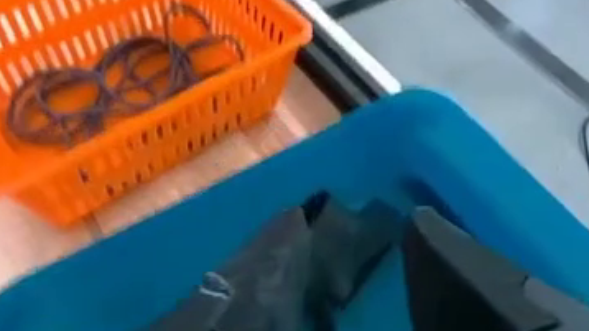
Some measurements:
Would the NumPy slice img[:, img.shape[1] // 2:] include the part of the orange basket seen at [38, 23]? no
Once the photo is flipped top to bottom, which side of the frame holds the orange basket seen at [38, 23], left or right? left
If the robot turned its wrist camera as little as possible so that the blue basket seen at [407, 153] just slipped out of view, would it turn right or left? left
